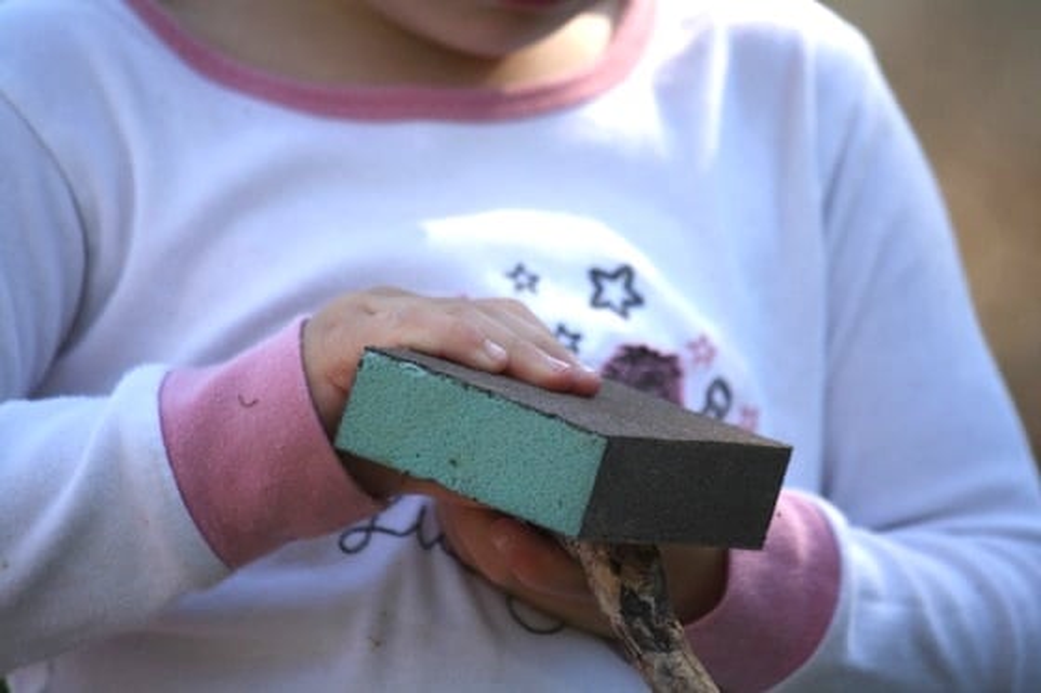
Between the spot at pixel <303, 6> and the spot at pixel <368, 495>, the one that comes first in depth is the spot at pixel <368, 495>.
Between the spot at pixel <326, 54> and the green sanding block at <566, 454>, the one that comes first in depth is the green sanding block at <566, 454>.
Measured from the camera, the pink cuff at <255, 452> is 862 mm away.
Looking through the camera, the spot at pixel <235, 117> is about 958 mm away.
